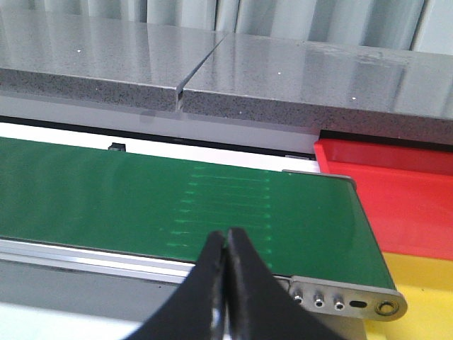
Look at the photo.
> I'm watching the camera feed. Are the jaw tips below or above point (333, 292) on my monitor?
above
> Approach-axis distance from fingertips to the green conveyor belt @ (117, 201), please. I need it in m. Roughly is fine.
~0.18 m
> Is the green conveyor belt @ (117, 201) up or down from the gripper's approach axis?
down
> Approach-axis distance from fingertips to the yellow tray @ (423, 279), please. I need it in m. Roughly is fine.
~0.17 m
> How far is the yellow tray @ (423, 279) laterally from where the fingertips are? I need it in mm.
186 mm to the right
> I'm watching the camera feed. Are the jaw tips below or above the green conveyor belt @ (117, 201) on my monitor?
below
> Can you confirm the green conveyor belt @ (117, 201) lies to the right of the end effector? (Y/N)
N
